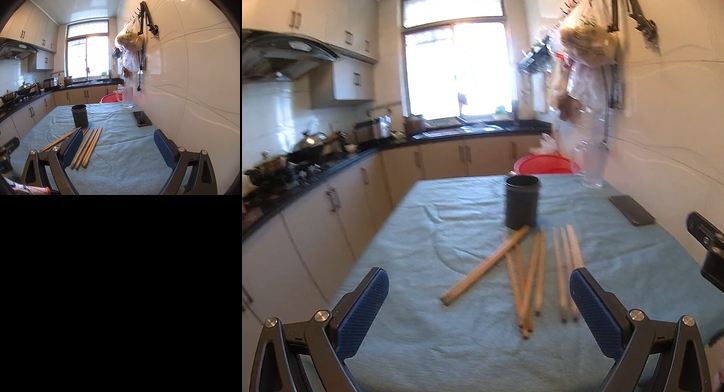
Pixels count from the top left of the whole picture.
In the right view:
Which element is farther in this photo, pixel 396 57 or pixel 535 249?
pixel 396 57

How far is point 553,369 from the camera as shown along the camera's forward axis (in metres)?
0.167

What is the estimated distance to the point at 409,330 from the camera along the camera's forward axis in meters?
0.228

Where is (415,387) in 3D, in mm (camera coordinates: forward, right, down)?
(151, -72, 203)

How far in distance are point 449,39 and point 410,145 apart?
1338 mm

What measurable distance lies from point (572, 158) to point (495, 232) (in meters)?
1.021

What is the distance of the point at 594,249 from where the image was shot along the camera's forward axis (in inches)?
14.53

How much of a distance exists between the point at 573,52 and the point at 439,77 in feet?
5.717

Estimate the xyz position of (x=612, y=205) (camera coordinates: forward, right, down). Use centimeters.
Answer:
(53.2, 37.1, 2.3)

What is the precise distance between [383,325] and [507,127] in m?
1.858

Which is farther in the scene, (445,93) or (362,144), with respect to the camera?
(445,93)

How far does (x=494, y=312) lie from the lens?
0.259 m

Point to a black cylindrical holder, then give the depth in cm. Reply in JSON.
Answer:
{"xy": [521, 206], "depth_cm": 43.1}

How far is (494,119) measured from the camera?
2.133 metres

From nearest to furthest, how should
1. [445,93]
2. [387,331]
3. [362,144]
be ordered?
1. [387,331]
2. [362,144]
3. [445,93]

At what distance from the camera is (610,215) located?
48.1 centimetres

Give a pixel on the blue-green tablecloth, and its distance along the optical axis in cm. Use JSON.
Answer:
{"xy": [430, 240], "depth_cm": 43.5}

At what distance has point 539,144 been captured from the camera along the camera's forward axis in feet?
5.423

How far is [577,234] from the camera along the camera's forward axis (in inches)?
16.55
